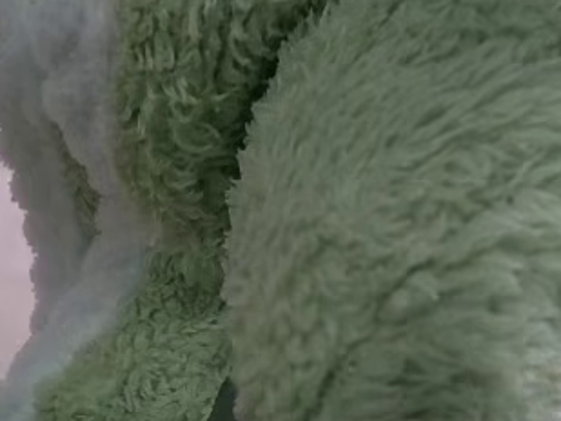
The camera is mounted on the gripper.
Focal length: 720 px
Question: Report the depth value at the spot near (474,193). Answer in inches.
Answer: about 2.2 inches

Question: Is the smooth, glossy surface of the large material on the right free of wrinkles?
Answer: The large material on the right is not smooth and glossy; its surface is shaggy and fluffy.

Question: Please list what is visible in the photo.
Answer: Shaggy green material, hazy grey material, pale pinkish area

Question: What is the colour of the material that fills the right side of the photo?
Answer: Muted green

Question: Which of these is closer to the viewer: the spot at (405,20) or the spot at (127,176)?
Answer: the spot at (405,20)

